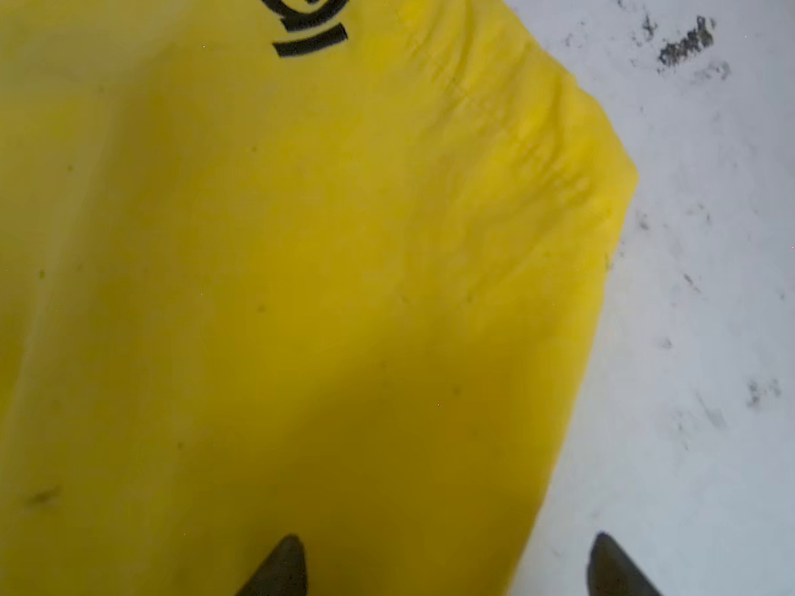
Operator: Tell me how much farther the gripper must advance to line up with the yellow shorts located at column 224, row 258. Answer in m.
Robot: 0.06 meters
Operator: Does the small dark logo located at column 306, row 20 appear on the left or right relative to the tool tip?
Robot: left
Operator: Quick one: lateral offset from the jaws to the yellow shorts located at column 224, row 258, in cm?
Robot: left: 6 centimeters
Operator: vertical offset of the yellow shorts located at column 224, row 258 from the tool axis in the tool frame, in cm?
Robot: up: 4 centimeters
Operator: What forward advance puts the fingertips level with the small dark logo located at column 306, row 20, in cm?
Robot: 11 centimeters
